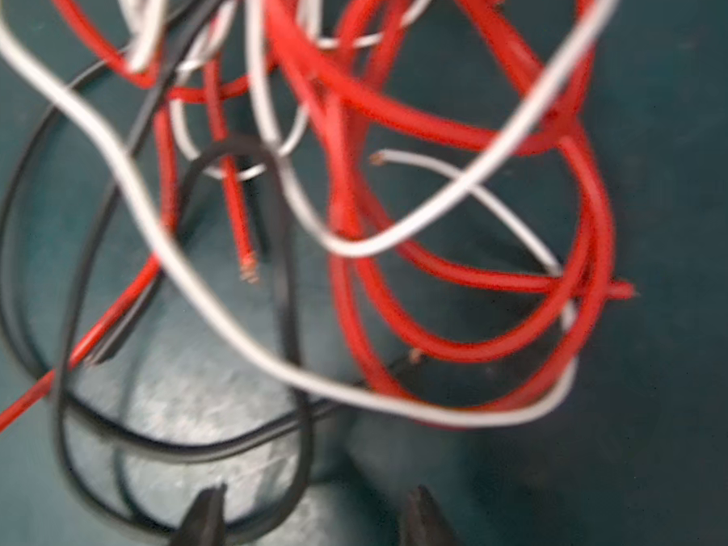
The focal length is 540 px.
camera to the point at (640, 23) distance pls Roughly 0.113 m.
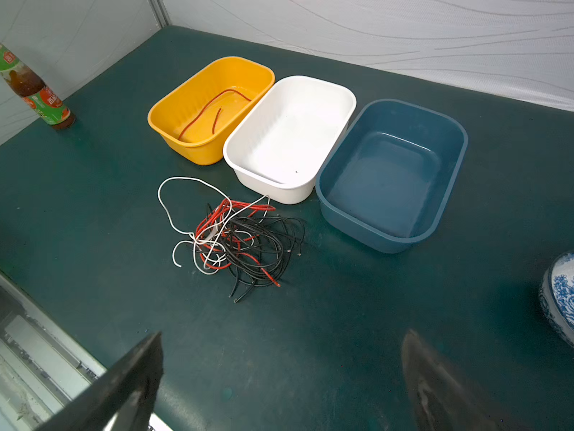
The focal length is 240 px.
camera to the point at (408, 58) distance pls Roughly 0.550 m.
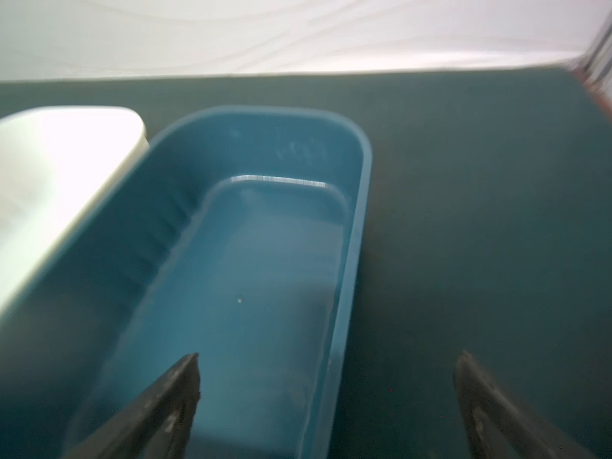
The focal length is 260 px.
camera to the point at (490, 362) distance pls Roughly 0.145 m.
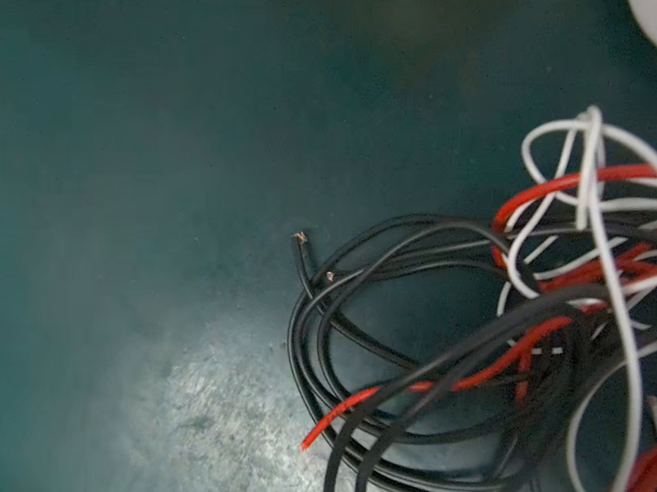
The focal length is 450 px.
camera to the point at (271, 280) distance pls Roughly 0.192 m.
